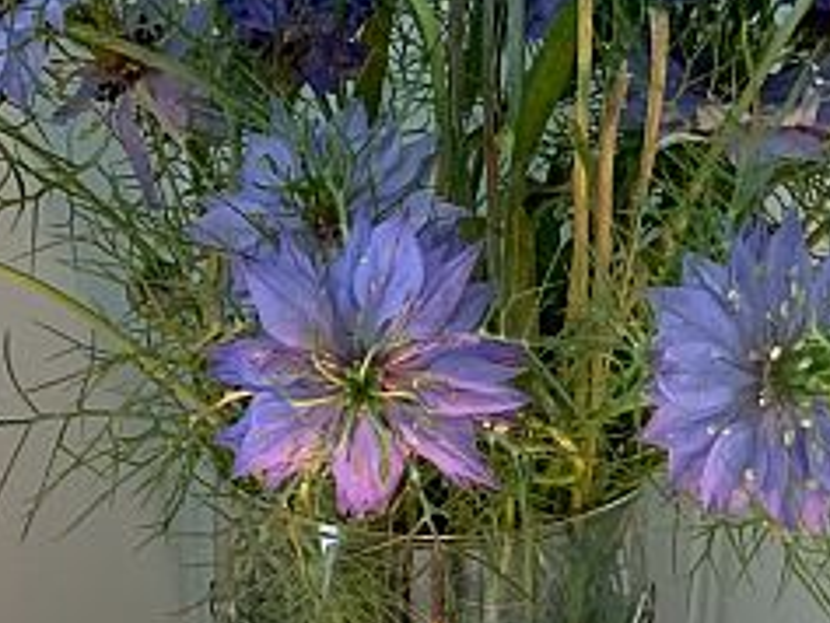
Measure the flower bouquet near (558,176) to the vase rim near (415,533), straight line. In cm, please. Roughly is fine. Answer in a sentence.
The 3D distance between the flower bouquet near (558,176) and the vase rim near (415,533) comes to 7 cm.
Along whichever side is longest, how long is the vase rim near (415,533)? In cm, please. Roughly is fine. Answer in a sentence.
The span of the vase rim near (415,533) along its longest direction is 7 cm.
